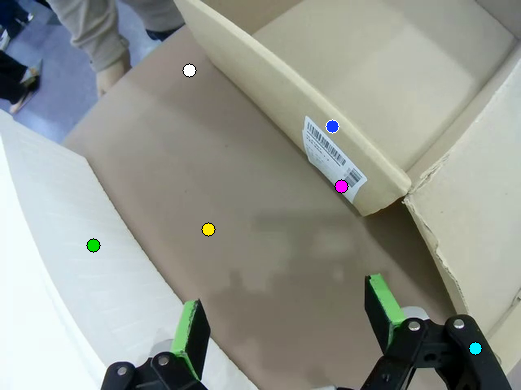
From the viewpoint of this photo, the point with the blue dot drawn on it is 5.4 inches away.
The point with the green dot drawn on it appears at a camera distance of 7.6 inches.
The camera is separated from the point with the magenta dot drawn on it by 8.5 inches.
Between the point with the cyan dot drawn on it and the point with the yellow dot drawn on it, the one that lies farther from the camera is the point with the yellow dot drawn on it.
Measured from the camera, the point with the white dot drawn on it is 11.3 inches away.
